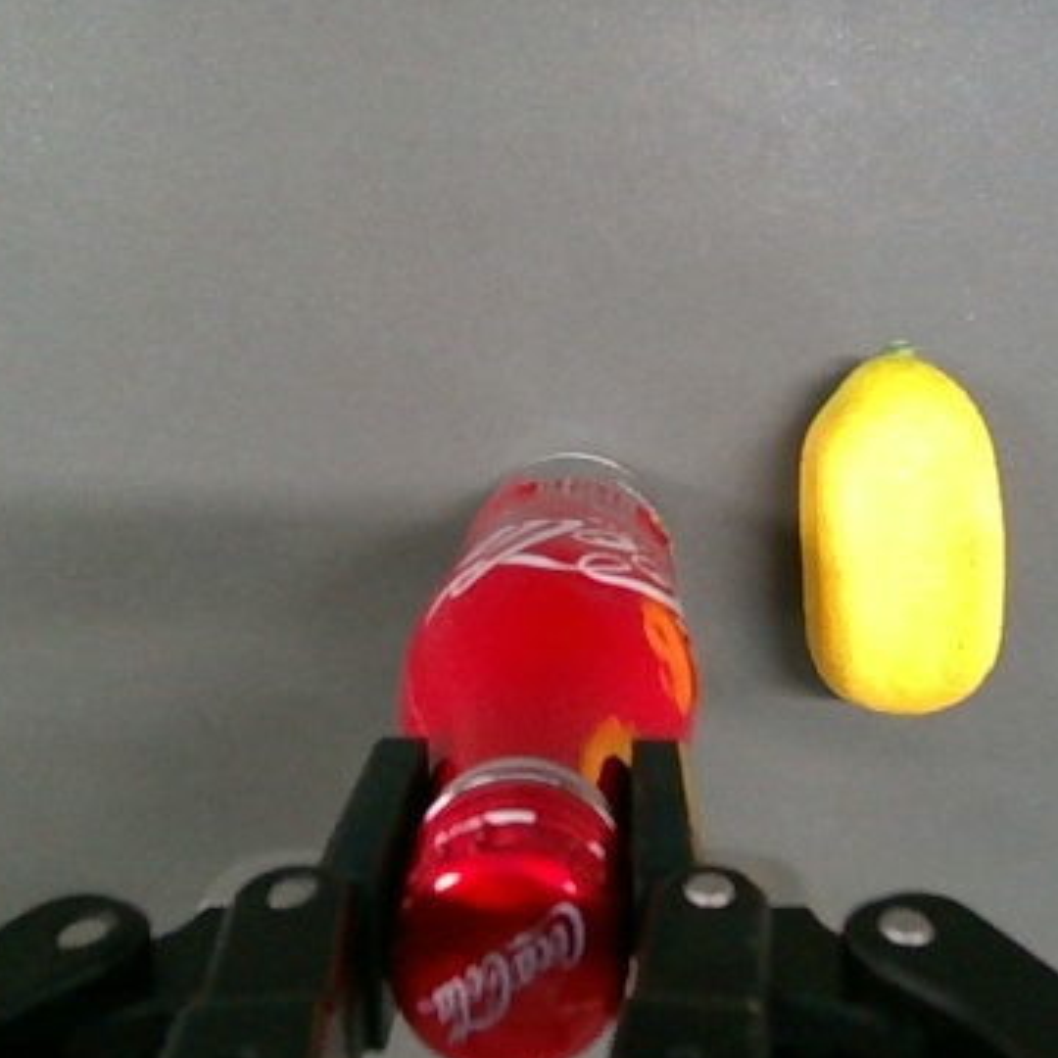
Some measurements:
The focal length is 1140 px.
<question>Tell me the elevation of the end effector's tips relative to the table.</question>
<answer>5.9 inches</answer>
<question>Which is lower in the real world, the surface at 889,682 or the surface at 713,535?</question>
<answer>The surface at 713,535</answer>
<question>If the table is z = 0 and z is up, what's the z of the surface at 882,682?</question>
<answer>1.7 inches</answer>
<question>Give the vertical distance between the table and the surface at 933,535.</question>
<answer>1.8 inches</answer>
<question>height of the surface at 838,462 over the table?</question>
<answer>1.4 inches</answer>
